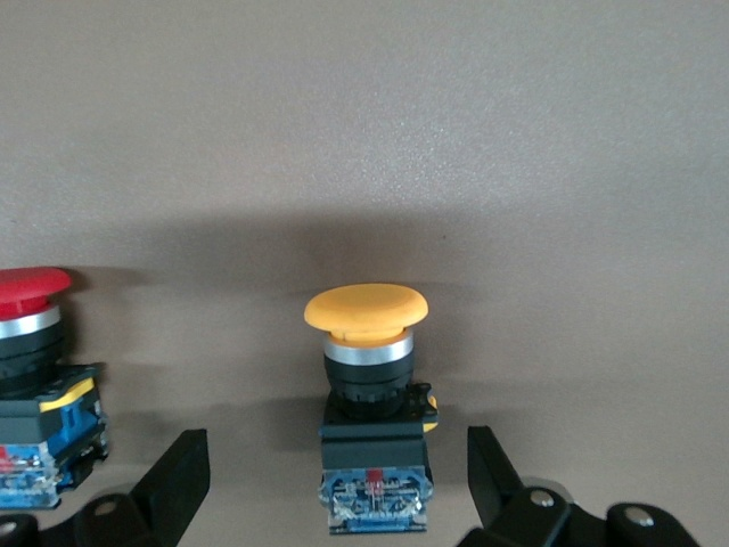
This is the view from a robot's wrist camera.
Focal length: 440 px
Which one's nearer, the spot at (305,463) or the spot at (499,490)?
spot at (499,490)

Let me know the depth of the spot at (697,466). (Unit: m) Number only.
0.166

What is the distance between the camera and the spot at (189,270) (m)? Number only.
0.160

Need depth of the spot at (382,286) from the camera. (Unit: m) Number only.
0.153

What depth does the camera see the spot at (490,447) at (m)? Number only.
0.133

